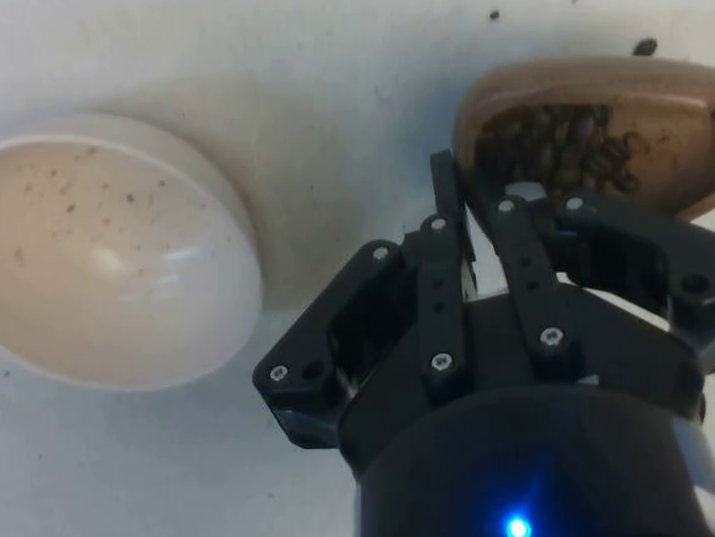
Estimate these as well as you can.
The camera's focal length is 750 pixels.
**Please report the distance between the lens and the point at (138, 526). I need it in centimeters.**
48.0

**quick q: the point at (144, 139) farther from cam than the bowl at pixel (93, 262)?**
no

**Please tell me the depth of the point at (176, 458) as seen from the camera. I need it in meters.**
0.437

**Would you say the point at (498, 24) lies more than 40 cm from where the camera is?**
no

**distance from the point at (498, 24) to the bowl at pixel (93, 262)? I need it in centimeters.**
19.9

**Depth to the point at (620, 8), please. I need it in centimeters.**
27.3

